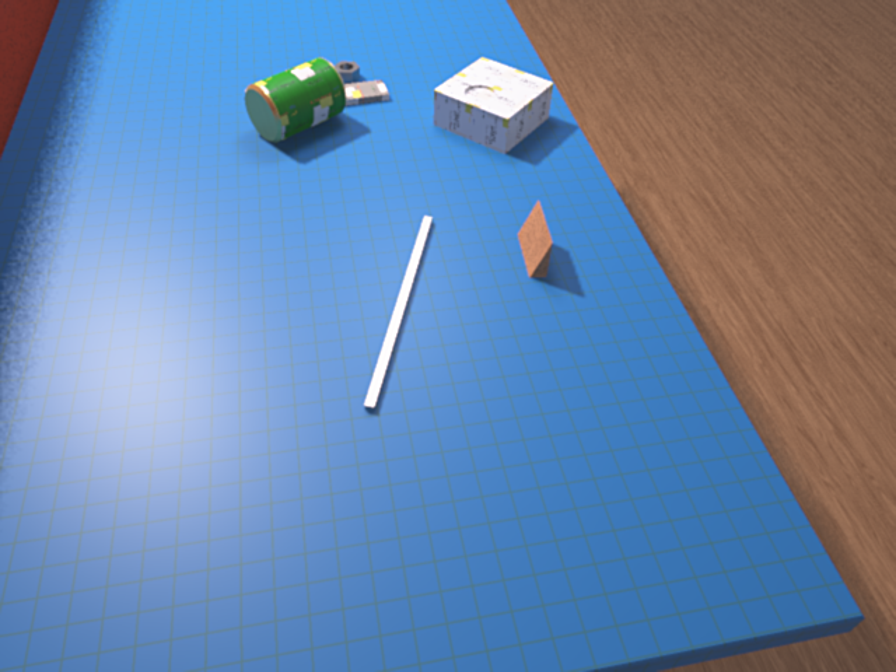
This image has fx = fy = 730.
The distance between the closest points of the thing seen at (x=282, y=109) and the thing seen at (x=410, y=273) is 219 mm.
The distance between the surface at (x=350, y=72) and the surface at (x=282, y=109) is 184 mm.
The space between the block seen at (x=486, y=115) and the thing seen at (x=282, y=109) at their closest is 113 mm.
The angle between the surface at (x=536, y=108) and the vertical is 0°.
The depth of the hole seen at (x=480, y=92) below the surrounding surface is 5 mm.
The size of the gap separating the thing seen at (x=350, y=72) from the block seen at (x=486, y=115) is 153 mm.
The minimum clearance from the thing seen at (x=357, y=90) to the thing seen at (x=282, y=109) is 17 mm.
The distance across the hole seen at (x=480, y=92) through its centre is 41 mm.
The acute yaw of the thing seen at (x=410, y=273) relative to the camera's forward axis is 8°.
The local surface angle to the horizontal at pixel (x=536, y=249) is 69°.
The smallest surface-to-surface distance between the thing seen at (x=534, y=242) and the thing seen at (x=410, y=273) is 98 mm.
